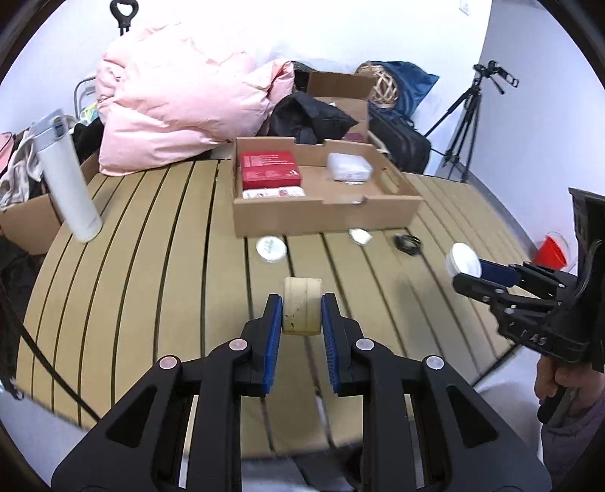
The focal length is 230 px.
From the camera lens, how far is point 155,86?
0.998ft

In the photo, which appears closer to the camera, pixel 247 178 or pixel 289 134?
pixel 247 178

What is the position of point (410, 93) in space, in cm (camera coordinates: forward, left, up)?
(70.6, -43.4, 58.1)

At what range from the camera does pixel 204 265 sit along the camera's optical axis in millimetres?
289

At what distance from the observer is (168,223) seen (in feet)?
1.054

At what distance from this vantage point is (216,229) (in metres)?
0.329

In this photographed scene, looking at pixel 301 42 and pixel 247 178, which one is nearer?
pixel 247 178

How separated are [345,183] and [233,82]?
12.15 inches

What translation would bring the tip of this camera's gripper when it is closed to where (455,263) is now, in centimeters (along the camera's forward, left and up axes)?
(4.7, -14.2, 1.4)

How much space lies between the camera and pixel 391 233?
15.11 inches

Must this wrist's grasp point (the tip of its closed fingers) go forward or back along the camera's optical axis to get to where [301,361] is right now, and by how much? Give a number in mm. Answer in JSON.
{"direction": "forward", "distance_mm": 92}

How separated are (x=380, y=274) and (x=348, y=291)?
0.060 metres

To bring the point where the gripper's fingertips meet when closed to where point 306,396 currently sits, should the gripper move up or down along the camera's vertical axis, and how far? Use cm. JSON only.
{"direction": "down", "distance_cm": 12.1}

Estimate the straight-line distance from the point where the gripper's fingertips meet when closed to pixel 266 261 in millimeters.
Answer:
179

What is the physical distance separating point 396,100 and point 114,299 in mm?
1048

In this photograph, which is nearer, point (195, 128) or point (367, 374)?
point (367, 374)

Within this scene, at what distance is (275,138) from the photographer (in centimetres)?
42.1

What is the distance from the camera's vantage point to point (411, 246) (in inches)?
14.30

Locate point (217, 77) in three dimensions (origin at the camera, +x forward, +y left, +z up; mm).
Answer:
(345, 159, 315)

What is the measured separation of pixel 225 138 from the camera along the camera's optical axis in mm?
446

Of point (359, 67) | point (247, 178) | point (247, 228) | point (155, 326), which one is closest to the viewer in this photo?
point (155, 326)

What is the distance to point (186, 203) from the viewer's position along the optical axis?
1.173 ft

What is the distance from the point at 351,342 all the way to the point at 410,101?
981mm

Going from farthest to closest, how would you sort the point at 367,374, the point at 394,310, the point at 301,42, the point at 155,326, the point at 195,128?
the point at 301,42
the point at 195,128
the point at 394,310
the point at 155,326
the point at 367,374

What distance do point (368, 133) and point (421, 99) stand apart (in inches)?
15.31

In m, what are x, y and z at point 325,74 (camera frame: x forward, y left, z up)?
(0.486, -0.066, 0.427)

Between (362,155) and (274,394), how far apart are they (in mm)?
477
